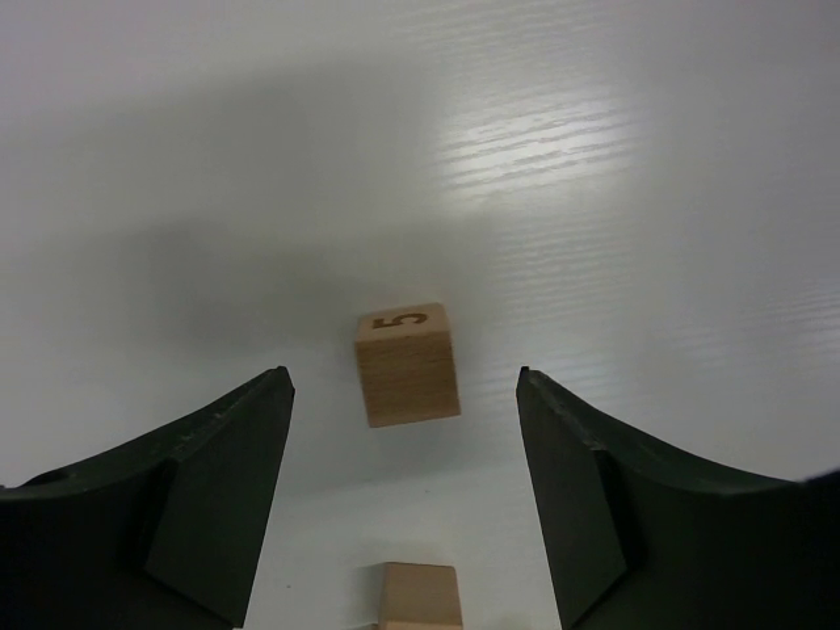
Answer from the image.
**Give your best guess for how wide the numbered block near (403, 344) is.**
0.029 m

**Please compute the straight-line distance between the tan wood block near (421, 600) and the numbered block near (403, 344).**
0.110 m

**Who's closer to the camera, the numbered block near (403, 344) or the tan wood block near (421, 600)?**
the numbered block

